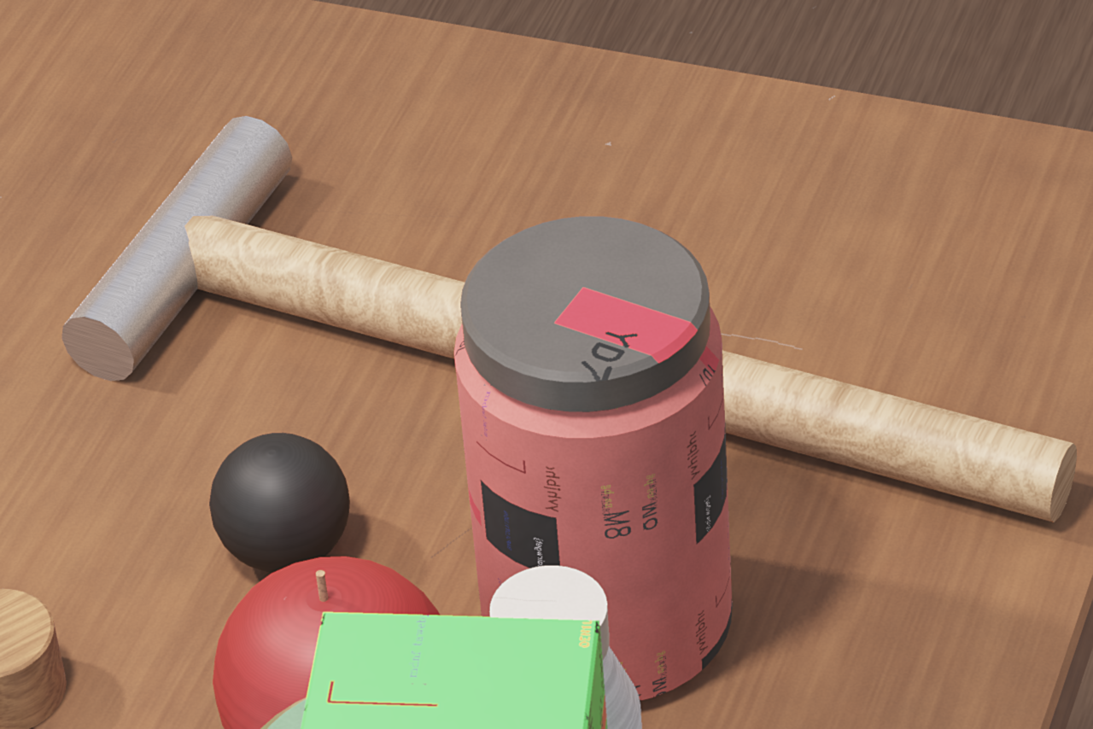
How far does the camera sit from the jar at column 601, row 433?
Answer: approx. 102.4cm
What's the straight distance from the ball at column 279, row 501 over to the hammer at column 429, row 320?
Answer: approx. 10.7cm
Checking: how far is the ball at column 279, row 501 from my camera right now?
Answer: approx. 112.4cm
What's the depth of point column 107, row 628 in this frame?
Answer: approx. 114.1cm
